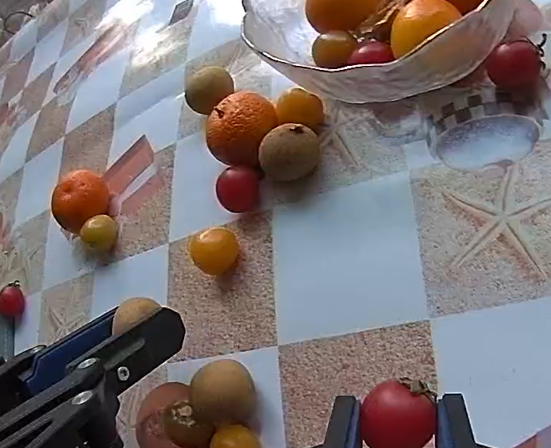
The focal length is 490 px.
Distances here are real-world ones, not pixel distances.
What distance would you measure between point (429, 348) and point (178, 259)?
13.8cm

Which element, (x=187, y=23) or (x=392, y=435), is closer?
(x=392, y=435)

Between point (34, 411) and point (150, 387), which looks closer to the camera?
point (34, 411)

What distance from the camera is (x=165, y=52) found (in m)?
0.33

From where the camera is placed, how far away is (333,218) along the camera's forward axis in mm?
209

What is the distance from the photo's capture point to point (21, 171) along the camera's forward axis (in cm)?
40.3

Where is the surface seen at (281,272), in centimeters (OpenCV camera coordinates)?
(0.3, 2.1, 21.3)

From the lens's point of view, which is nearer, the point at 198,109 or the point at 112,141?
the point at 198,109

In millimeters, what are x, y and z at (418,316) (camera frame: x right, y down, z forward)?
(53, 34, 173)

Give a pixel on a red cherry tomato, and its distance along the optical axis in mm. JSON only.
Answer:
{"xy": [398, 417], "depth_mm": 101}

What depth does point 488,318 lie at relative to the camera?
0.16m

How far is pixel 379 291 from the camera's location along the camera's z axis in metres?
0.18

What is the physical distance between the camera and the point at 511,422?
0.14m

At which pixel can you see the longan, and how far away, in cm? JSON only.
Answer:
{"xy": [133, 311], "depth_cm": 18.6}

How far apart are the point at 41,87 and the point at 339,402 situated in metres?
0.47

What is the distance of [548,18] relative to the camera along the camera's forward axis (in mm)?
188

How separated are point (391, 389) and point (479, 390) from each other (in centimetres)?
6.6

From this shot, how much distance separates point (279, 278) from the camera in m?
0.21

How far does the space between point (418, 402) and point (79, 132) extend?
13.32 inches
